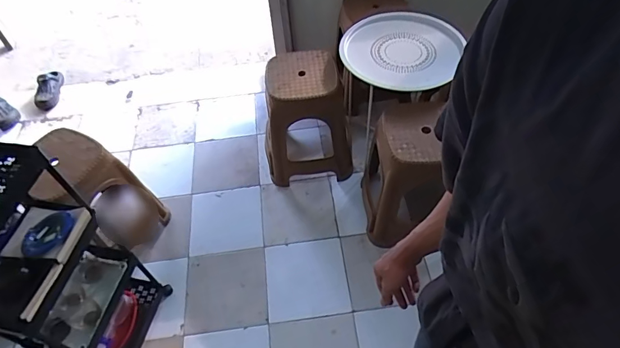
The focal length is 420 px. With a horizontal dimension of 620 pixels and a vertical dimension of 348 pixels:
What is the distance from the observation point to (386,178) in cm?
135.3

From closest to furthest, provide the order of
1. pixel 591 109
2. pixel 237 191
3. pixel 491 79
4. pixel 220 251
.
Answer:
pixel 591 109, pixel 491 79, pixel 220 251, pixel 237 191

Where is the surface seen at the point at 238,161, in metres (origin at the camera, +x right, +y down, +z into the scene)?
(-0.335, -0.056, 1.953)

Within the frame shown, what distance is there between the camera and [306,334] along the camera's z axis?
1.43 m

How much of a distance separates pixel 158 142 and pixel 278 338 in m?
1.07

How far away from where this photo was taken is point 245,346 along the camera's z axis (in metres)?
1.40

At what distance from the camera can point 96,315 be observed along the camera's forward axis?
120.5 cm

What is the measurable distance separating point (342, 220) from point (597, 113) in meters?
1.50

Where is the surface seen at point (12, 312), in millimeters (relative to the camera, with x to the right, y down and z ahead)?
(-648, 301, 909)

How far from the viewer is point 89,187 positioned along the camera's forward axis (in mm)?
1356

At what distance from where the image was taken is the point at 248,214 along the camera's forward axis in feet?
5.69

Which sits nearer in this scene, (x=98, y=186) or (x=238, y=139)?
(x=98, y=186)

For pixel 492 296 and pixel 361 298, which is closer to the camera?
pixel 492 296

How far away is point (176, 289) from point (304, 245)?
0.50 meters

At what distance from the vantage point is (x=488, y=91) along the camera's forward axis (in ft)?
0.95

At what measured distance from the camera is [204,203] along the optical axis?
1.77m

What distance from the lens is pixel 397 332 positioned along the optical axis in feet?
4.64

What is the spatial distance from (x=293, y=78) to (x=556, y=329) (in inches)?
54.86

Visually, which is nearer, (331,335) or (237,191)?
(331,335)

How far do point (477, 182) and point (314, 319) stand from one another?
1255mm

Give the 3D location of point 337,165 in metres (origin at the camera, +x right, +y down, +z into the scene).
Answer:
(0.116, -0.035, 1.772)

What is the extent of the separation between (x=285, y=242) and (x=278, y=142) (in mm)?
397

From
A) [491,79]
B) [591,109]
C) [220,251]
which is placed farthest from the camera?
[220,251]
